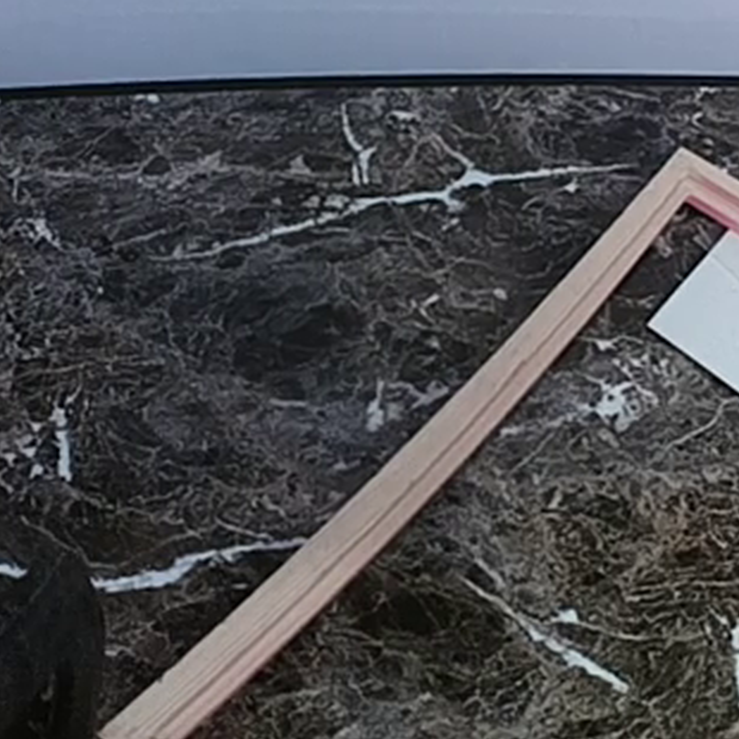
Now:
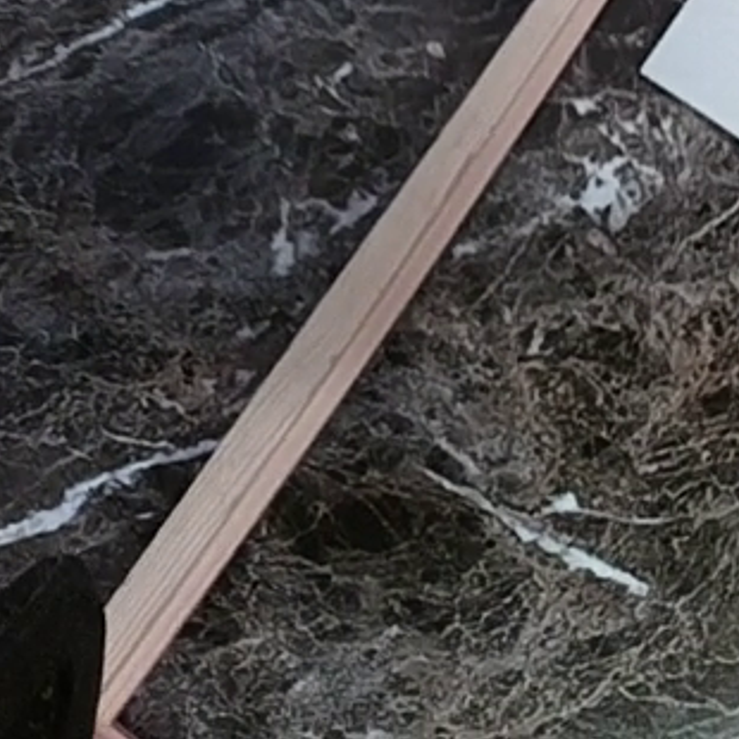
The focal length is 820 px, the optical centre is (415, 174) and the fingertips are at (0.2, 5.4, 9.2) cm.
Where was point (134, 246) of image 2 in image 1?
[261, 394]
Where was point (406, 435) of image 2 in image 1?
[453, 553]
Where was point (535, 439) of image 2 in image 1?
[549, 568]
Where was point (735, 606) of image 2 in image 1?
[696, 710]
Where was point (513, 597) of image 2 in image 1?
[523, 681]
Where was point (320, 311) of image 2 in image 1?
[406, 449]
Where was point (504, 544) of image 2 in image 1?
[519, 641]
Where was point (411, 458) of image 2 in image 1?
[455, 570]
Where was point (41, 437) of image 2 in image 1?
[163, 516]
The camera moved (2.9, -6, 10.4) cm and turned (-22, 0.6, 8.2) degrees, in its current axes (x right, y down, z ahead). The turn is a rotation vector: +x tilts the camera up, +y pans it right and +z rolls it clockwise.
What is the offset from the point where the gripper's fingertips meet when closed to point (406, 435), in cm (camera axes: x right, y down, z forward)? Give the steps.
In image 1: (453, 553)
Lens distortion: too large to triangulate
Depth ≈ 25.7 cm
Right of the camera ≈ -0.3 cm
Down from the camera ≈ 8.4 cm
From the fingertips = (right, down, depth) - fingertips = (-0.3, 8.4, 25.7) - (0.2, 5.4, 9.2) = (-0.5, 3.0, 16.5) cm
Would the fingertips close on that exact spot? no
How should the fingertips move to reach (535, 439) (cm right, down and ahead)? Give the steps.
In image 1: (549, 568)
Lens distortion: too large to triangulate
Depth ≈ 25.7 cm
Right of the camera ≈ 3.9 cm
Down from the camera ≈ 8.7 cm
From the fingertips = (right, down, depth) - fingertips = (3.9, 8.7, 25.7) - (0.2, 5.4, 9.2) = (3.7, 3.3, 16.5) cm
Would the fingertips close on that exact spot? no
